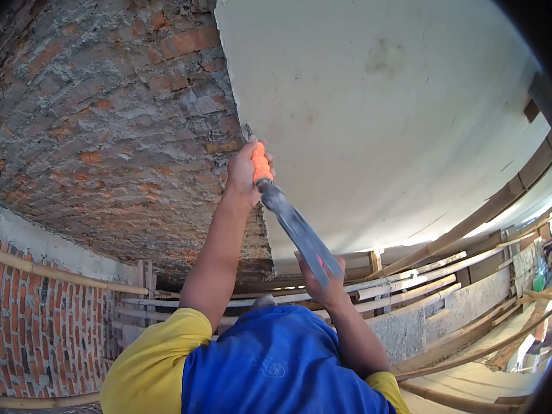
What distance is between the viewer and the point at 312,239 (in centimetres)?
20.0

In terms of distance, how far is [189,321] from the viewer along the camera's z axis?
25.2 centimetres

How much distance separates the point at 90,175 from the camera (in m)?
0.498

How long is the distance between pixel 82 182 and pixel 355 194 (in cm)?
98.9

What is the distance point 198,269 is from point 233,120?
31.4 cm

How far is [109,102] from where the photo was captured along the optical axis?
0.305 m

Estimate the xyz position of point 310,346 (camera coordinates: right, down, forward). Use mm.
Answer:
(68, 243, 312)

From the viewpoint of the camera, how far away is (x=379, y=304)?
1.351m

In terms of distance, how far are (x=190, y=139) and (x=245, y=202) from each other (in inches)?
9.96

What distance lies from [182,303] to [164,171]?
1.340 ft

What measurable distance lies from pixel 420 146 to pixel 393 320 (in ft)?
4.245

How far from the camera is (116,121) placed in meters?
0.355

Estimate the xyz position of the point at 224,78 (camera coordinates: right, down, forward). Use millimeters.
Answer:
(-85, -232, 322)

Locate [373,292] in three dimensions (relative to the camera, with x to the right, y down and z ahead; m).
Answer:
(0.723, 0.596, 1.330)

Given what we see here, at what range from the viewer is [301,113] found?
0.408m

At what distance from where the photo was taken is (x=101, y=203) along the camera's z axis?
2.188 ft

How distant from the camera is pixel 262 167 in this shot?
33.6 cm
